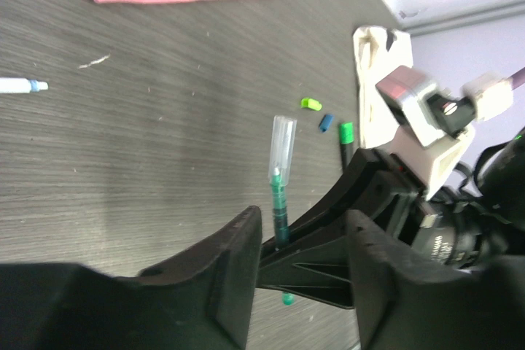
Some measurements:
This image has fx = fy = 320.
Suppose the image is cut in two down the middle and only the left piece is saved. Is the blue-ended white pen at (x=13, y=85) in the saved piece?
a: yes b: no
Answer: a
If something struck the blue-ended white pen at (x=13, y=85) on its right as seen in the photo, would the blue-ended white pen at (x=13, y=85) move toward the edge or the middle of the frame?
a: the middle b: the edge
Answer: b
